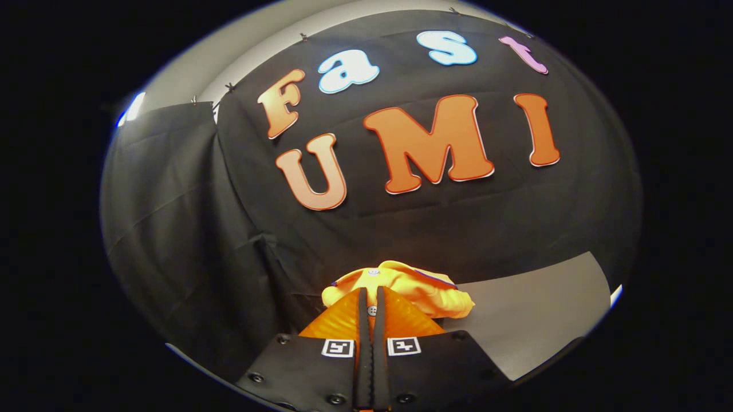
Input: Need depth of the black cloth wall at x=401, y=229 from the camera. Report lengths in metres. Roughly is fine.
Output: 0.71m
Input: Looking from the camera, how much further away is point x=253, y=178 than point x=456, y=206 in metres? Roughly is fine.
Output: 0.19m
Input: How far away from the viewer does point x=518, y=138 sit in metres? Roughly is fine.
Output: 0.43m
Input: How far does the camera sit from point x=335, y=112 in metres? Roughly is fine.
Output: 0.58m
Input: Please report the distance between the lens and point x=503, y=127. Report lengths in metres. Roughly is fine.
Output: 0.43m
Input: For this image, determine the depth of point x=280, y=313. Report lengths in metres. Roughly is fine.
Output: 0.83m
